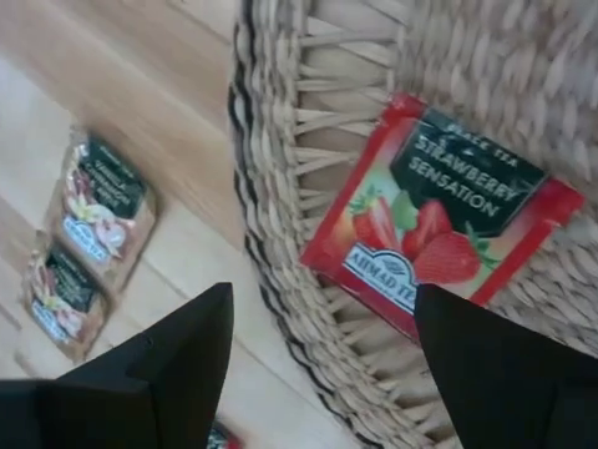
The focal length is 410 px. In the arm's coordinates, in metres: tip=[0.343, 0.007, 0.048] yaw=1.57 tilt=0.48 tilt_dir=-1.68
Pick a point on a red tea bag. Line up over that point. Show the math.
Red tea bag: at (442, 215)
Spot straight below the gripper: (376, 240)
Offset right in the image ≈ 0.022 m
Offset up in the image ≈ 0.012 m
Image right, in the arm's axes = (cos(yaw), sin(yaw)) = (cos(1.57), sin(1.57)) = (0.001, 1.000)
Image up, in the arm's axes = (-sin(yaw), cos(yaw)) = (-1.000, 0.001)
Move = offset right · image right + offset up · image up = 0.022 · (0.001, 1.000) + 0.012 · (-1.000, 0.001) = (-0.012, 0.022) m
Goal = tip + move = (0.343, 0.007) + (-0.012, 0.022) = (0.331, 0.029) m
Distance to move = √((-0.012)² + 0.022²) = 0.025 m
Lined up before the move (within 0.02 m)? 0.025 ≥ 0.02, so no
